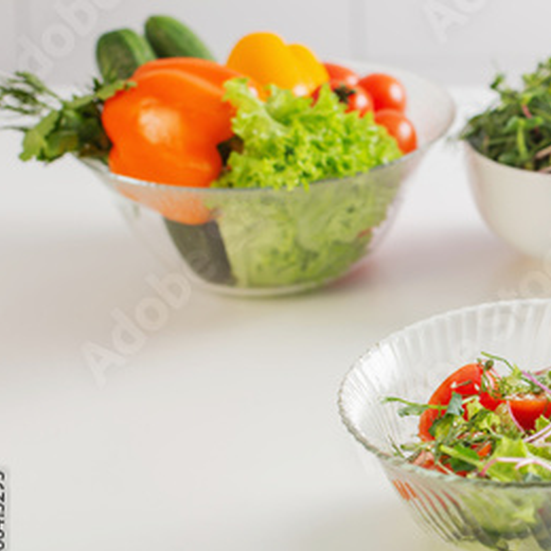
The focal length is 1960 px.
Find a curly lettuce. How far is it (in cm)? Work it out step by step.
Position in the image: (301, 187)
Edge pixels: (280, 287), (323, 92)
Size in the image = sqrt((323 - 280)**2 + (287 - 92)**2) = 200 px
Physical size ~ 10.9 cm
Depth = focal length * physical size / size in the image = 1960 * 10.9 / 200 = 106.8 cm
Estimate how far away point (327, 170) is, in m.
1.065
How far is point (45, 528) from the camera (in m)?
0.924
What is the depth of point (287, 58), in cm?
111.5
